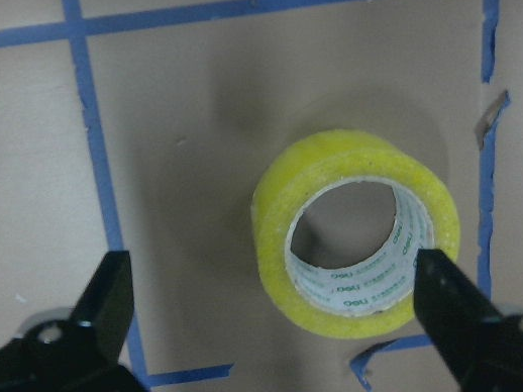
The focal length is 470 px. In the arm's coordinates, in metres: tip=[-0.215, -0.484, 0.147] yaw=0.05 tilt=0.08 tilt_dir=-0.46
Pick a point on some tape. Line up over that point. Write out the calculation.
Tape: pixel (361, 300)
Spot straight below the gripper: (246, 158)
Error right in the image ≈ 0.066 m
Error up in the image ≈ -0.082 m
Image right, in the arm's axes = (cos(yaw), sin(yaw)) = (cos(0.05), sin(0.05)) = (0.999, 0.050)
Image up, in the arm's axes = (-sin(yaw), cos(yaw)) = (-0.050, 0.999)
Move = error right × image right + error up × image up = 0.066 × (0.999, 0.050) + (-0.082) × (-0.050, 0.999) = (0.070, -0.079) m
Target = tip + move = (-0.215, -0.484) + (0.070, -0.079) = (-0.145, -0.563) m
Length of the move = √(0.070² + (-0.079)²) = 0.106 m
Lined up to begin with (within 0.02 m)? 0.106 ≥ 0.02, so no
